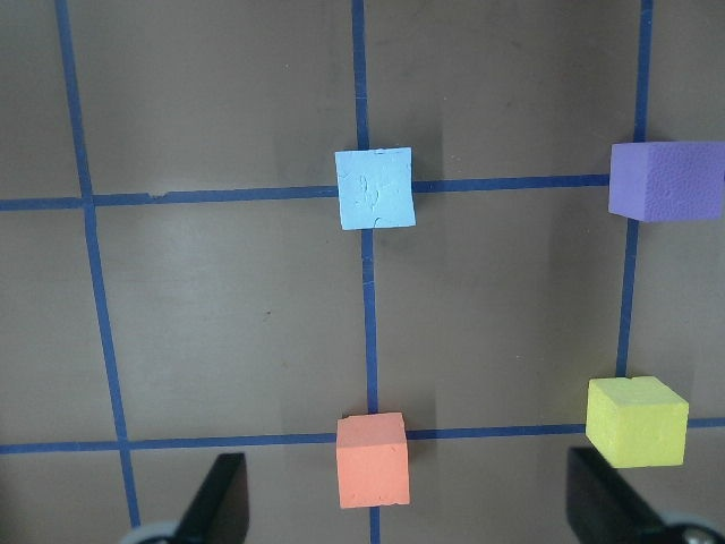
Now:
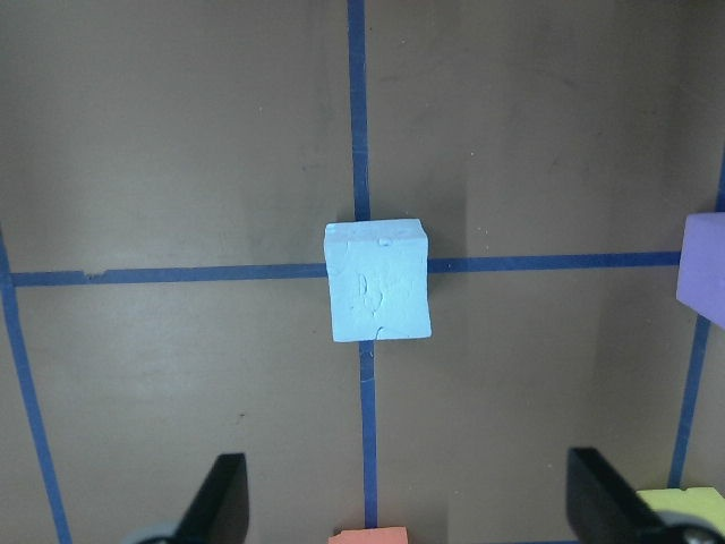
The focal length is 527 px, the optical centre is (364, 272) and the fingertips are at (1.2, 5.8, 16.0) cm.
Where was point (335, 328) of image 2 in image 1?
[344, 218]
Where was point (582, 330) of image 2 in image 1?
[537, 239]
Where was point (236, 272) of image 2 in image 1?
[266, 193]
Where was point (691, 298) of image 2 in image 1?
[620, 208]
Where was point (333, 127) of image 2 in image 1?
[341, 79]
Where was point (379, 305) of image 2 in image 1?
[376, 200]
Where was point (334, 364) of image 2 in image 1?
[343, 269]
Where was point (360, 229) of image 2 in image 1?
[362, 151]
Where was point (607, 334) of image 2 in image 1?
[557, 243]
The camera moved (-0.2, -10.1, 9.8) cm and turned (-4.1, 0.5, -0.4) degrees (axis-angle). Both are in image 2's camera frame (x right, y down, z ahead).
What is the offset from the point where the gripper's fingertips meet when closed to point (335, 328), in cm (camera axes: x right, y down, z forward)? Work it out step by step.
In image 1: (344, 218)
Lens distortion: small
Corrected for the turn = (344, 218) rotated by (4.1, -0.5, 0.4) degrees = (340, 179)
Shift in y = 179 - 328 = -149 px
Pixels from centre = 179 - 272 = -93 px
Depth = (focal length * move down - pixels from centre * move ahead) / shift = (527 * (-10.1) - (-93) * 9.8) / (-149) = (-5322.7 - (-911.4)) / (-149) = -4411.3 / (-149) = 29.6 cm
Right of the camera = (x - centre x) * depth / focal length = (335 - 364) * 29.6 / 527 = -1.6 cm
Down from the camera = (y - centre y) * depth / focal length = (328 - 272) * 29.6 / 527 = 3.1 cm
From the fingertips = (right, down, depth) - fingertips = (-1.6, 3.1, 29.6) - (1.2, 5.8, 16.0) = (-2.8, -2.7, 13.6) cm
Would closing now pinch that exact spot? no
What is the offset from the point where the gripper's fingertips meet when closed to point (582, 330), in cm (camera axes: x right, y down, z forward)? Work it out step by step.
In image 1: (537, 239)
Lens distortion: small
Corrected for the turn = (537, 239) rotated by (4.1, -0.5, 0.4) degrees = (533, 202)
Shift in y = 202 - 330 = -128 px
Pixels from centre = 202 - 272 = -70 px
Depth = (focal length * move down - pixels from centre * move ahead) / shift = (527 * (-10.1) - (-70) * 9.8) / (-128) = (-5322.7 - (-686)) / (-128) = -4636.7 / (-128) = 36.2 cm
Right of the camera = (x - centre x) * depth / focal length = (582 - 364) * 36.2 / 527 = 15.0 cm
Down from the camera = (y - centre y) * depth / focal length = (330 - 272) * 36.2 / 527 = 4.0 cm
From the fingertips = (right, down, depth) - fingertips = (15.0, 4.0, 36.2) - (1.2, 5.8, 16.0) = (13.8, -1.8, 20.2) cm
Would closing now pinch that exact spot? no
